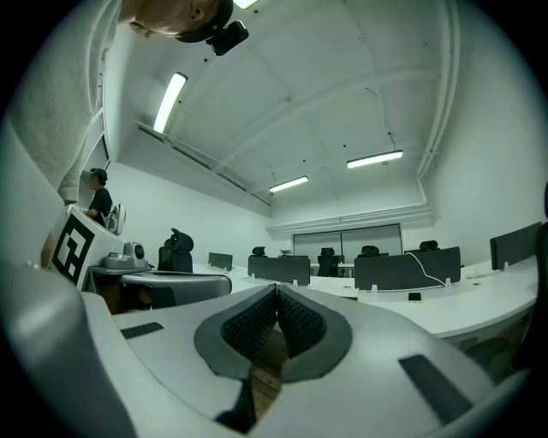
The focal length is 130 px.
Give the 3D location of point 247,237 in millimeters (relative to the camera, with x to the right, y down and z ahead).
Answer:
(-937, 515, 4029)

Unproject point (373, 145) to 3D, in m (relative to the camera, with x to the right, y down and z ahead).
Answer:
(2.252, -1.751, 2.320)

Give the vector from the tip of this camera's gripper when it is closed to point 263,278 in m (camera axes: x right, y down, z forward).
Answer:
(-0.138, 0.579, 1.244)

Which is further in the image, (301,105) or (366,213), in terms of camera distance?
(366,213)

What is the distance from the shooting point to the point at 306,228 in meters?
4.25

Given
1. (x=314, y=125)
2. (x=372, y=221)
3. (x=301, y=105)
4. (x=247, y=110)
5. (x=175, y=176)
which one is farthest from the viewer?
(x=372, y=221)

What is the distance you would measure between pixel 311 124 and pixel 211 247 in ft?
11.78

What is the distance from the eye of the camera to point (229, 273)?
160.8 centimetres

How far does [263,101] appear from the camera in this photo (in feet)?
5.84

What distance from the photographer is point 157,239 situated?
2070 millimetres

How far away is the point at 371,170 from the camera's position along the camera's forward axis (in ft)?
10.27

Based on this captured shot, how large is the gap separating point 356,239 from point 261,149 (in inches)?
143.62

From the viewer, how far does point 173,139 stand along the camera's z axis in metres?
2.29

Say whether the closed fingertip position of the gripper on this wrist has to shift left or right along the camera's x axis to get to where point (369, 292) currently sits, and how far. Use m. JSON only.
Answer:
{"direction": "right", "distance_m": 0.654}

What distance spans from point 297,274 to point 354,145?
3.07 m

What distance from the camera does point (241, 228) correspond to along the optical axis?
12.853 feet

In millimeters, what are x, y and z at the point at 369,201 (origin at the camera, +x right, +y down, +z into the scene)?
(2655, -567, 3207)

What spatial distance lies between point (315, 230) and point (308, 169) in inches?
79.48

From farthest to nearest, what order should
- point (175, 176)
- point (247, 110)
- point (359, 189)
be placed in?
point (359, 189) → point (175, 176) → point (247, 110)

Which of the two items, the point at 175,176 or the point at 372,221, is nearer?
the point at 175,176

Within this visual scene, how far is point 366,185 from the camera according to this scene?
10.844 ft

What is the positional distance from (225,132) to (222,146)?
1.538 ft

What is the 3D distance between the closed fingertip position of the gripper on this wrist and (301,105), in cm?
262.6

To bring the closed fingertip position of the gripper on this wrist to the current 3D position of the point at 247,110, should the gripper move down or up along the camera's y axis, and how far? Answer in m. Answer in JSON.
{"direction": "up", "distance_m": 2.124}

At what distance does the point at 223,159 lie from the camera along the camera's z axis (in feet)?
9.90

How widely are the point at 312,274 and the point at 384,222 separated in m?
2.61
